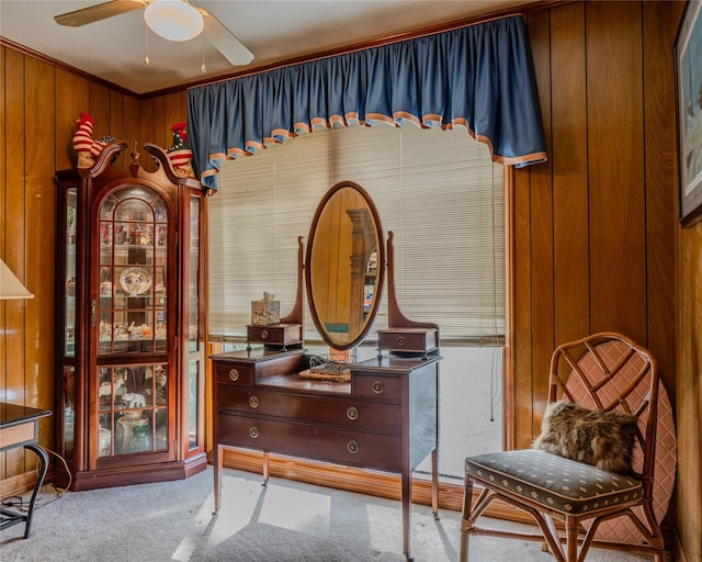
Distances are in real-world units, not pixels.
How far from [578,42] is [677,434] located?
6.32 feet

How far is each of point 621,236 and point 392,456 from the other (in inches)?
59.8

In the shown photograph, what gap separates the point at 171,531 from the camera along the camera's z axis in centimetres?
239

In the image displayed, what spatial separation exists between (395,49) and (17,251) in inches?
100

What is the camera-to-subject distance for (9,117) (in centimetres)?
286

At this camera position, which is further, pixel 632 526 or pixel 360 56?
pixel 360 56

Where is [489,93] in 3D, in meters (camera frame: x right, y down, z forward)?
(0.71, -0.95, 2.42)

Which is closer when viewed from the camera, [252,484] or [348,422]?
[348,422]

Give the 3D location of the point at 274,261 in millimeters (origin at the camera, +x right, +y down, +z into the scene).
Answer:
(-505, -127, 3152)

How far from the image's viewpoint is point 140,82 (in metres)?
3.44

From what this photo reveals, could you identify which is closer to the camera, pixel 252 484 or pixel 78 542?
pixel 78 542

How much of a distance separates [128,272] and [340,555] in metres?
2.11

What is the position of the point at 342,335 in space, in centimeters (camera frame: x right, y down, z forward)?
(-5, 31, 274)

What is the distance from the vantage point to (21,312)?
289 cm

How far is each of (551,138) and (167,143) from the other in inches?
105

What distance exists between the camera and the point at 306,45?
9.51 feet

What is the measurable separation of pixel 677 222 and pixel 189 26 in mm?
2225

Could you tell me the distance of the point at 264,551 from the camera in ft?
7.25

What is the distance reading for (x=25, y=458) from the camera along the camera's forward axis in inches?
115

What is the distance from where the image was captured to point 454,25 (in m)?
2.57

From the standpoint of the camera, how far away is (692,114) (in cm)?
171
